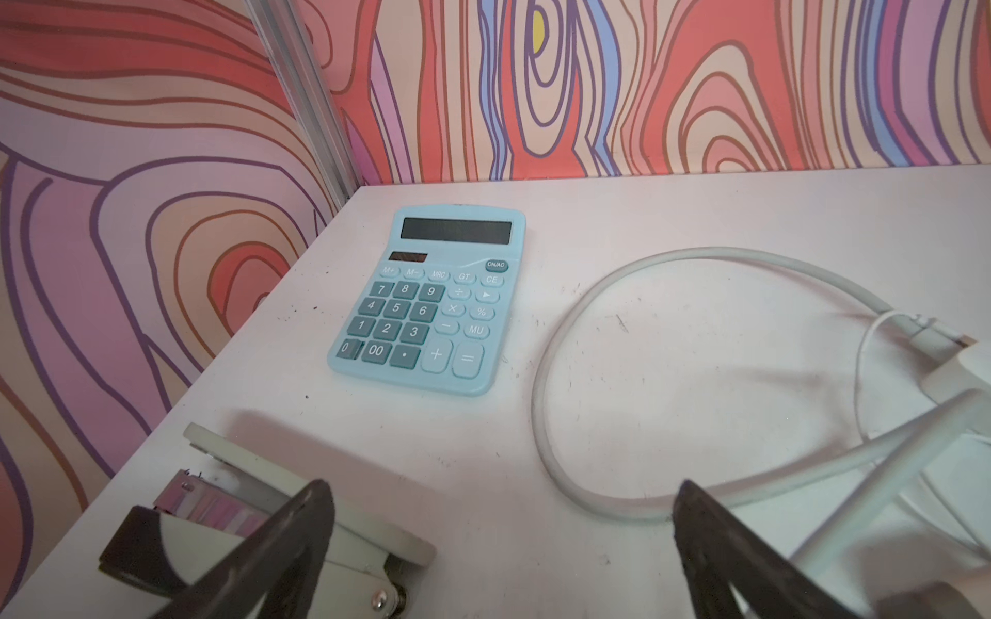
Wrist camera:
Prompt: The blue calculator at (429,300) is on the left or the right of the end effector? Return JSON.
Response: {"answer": "left"}

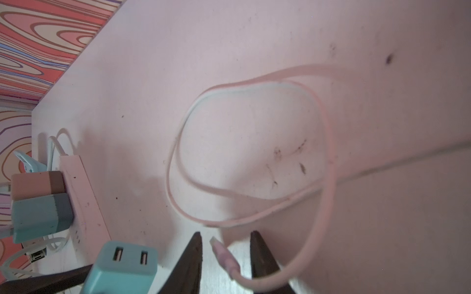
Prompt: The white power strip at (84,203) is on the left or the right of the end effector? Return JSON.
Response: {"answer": "left"}

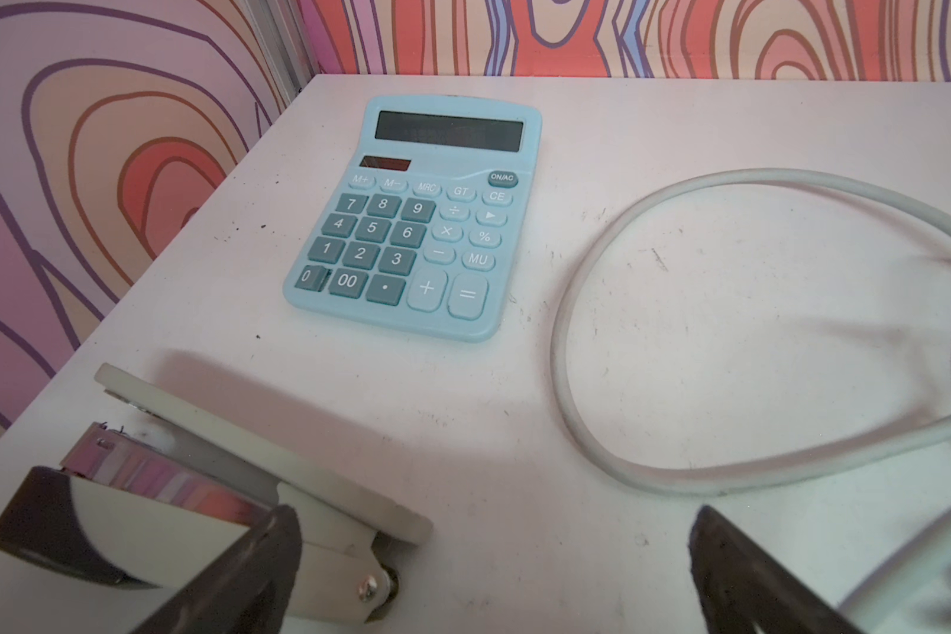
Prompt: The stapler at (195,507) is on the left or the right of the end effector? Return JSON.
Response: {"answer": "left"}

